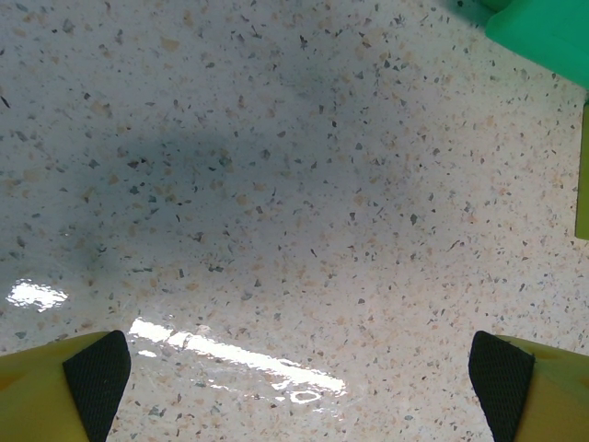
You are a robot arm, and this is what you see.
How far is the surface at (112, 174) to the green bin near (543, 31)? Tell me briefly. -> Best guess: 0.142m.
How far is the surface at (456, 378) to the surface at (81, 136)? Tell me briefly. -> Best guess: 0.183m.
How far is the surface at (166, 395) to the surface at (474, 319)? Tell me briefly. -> Best guess: 0.136m.
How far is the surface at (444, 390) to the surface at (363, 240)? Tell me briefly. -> Best guess: 0.087m.
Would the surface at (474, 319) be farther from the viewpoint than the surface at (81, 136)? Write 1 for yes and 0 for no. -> 1
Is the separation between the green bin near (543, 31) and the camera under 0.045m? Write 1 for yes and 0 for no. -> 0
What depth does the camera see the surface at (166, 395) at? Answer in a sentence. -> It's roughly 0.128m from the lens.
